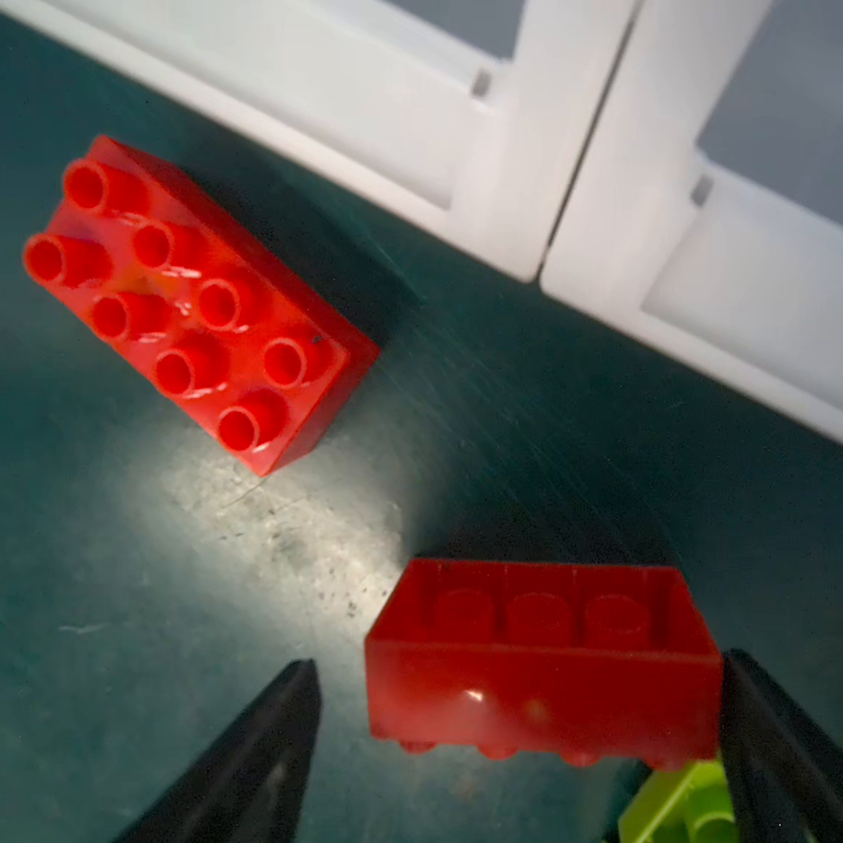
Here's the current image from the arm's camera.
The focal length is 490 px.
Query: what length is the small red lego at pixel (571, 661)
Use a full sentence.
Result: The actual length of the small red lego at pixel (571, 661) is close to 6.1 cm.
